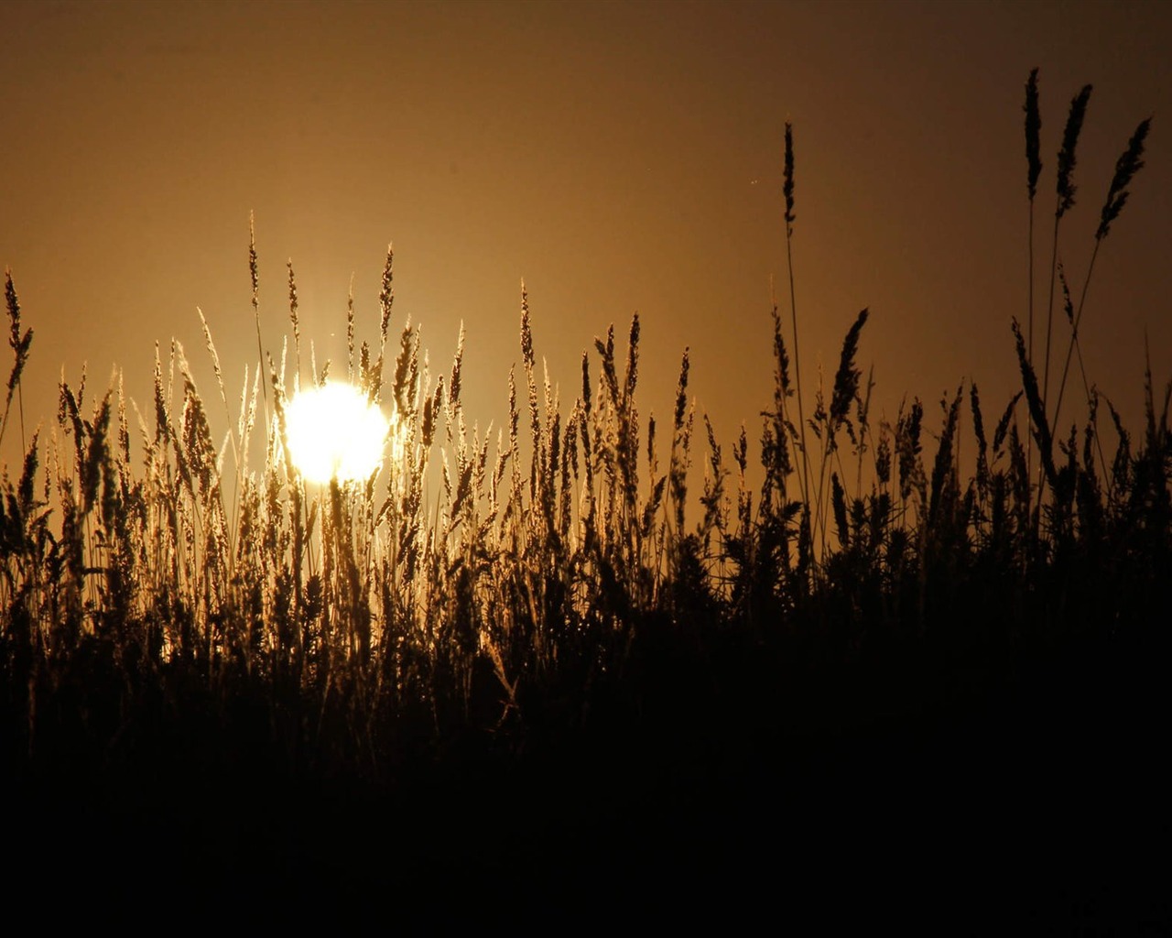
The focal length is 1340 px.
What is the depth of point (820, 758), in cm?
108.8
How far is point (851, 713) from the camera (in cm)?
112.9
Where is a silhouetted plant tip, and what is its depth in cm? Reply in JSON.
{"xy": [1033, 134], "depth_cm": 133.2}
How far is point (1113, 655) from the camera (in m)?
1.153
